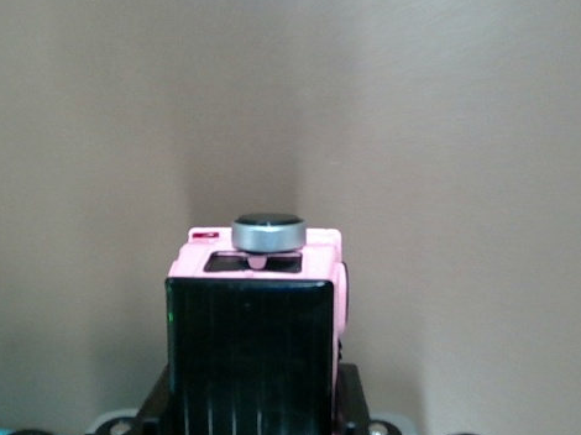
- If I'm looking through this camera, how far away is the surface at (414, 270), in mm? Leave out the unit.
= 246
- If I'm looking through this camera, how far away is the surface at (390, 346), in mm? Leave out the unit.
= 255
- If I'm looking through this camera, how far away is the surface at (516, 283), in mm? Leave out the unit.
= 241
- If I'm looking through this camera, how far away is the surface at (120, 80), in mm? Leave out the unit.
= 246
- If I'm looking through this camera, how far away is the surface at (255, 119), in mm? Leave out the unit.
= 245
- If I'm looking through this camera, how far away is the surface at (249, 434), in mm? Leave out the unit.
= 122
